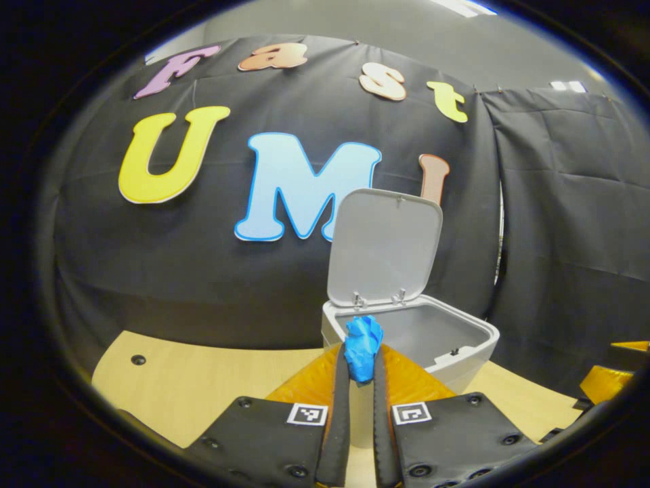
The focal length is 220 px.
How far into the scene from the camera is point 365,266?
357 mm

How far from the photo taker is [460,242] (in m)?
0.786

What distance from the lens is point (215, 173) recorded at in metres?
0.533

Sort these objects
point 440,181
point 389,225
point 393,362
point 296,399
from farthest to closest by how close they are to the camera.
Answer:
point 440,181 > point 389,225 > point 393,362 > point 296,399

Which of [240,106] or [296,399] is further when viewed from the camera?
[240,106]

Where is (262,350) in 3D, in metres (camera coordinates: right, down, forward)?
(-0.209, 0.372, 0.586)

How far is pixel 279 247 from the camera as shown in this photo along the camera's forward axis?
0.604 m

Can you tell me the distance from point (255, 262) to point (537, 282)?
1.049 meters

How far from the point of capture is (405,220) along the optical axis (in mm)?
364

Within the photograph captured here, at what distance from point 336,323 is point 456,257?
0.735 m

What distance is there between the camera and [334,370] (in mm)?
99

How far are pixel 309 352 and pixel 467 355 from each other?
534mm

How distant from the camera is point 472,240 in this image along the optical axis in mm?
786

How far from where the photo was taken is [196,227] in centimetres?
53.7

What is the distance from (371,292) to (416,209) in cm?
19.0

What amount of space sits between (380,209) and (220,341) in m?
0.654

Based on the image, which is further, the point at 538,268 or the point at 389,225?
the point at 538,268

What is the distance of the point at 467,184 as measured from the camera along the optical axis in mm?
798

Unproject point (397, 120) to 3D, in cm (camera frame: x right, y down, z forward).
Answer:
(25.5, -53.9, 66.6)

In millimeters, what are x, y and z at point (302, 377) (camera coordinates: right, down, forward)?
(-14, 76, 90)

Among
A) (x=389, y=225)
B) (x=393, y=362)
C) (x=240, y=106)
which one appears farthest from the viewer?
(x=240, y=106)

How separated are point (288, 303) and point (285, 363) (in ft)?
0.686

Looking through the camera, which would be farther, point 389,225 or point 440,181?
point 440,181
